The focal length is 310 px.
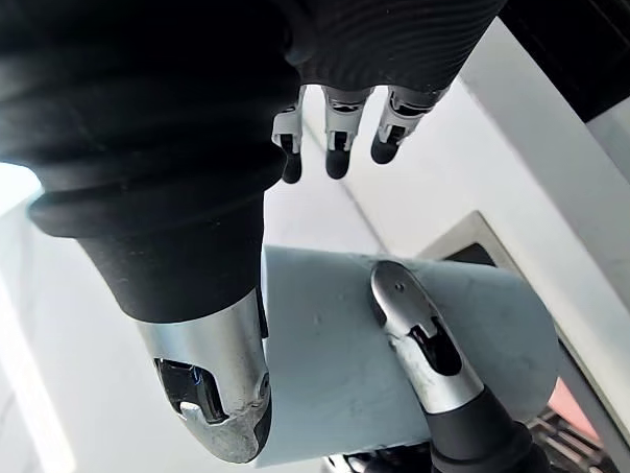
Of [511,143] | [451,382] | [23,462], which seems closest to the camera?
[451,382]

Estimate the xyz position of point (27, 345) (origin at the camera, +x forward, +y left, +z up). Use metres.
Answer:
(0.681, 0.650, -0.245)

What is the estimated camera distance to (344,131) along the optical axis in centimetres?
14.5

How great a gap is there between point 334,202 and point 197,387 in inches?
29.00

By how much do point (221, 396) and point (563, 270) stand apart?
222 millimetres

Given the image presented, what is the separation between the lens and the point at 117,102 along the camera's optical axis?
0.04 m

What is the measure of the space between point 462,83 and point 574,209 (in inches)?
3.92

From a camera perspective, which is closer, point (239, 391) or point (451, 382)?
point (239, 391)

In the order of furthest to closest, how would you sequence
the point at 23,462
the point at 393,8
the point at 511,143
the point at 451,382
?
the point at 23,462 → the point at 511,143 → the point at 451,382 → the point at 393,8

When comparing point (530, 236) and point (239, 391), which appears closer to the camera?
point (239, 391)

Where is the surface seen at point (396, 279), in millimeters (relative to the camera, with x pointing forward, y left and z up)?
(115, -29, -15)

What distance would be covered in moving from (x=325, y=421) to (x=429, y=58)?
109 millimetres

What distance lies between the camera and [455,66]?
0.282ft

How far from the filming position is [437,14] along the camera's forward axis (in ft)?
0.21

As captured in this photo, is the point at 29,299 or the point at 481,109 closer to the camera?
the point at 481,109

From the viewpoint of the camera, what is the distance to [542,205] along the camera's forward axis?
19.5 centimetres

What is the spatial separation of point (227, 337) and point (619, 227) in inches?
8.88

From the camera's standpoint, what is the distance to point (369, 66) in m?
0.08

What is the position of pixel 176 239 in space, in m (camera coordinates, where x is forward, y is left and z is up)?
(0.053, 0.023, -0.001)

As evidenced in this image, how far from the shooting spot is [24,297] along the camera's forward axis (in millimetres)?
702

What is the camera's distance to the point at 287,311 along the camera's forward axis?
10.7 centimetres

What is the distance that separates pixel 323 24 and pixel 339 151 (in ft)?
0.33

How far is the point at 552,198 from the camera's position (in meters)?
0.19
